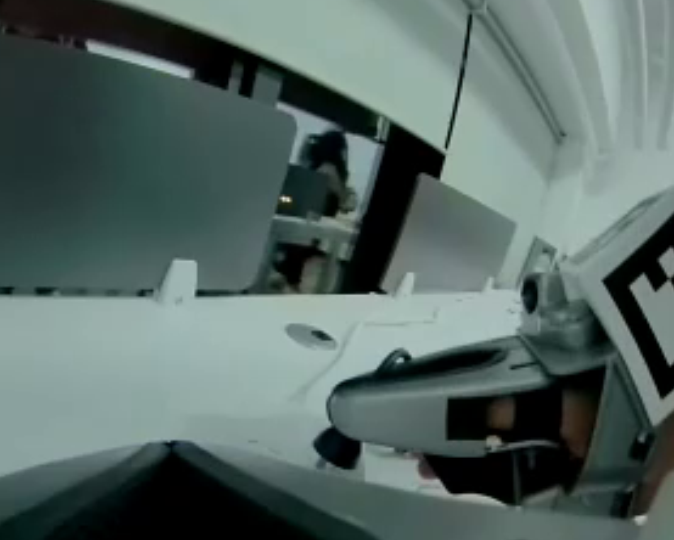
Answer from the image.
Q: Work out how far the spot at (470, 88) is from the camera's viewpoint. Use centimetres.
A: approximately 141.6 cm
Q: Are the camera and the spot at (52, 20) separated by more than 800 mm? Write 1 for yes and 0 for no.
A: 0
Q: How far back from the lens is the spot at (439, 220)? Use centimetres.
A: approximately 83.8 cm
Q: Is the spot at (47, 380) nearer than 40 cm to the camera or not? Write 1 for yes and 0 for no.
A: 1
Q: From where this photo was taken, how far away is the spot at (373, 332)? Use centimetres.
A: approximately 57.4 cm
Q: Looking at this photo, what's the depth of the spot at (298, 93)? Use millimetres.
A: approximately 873 mm
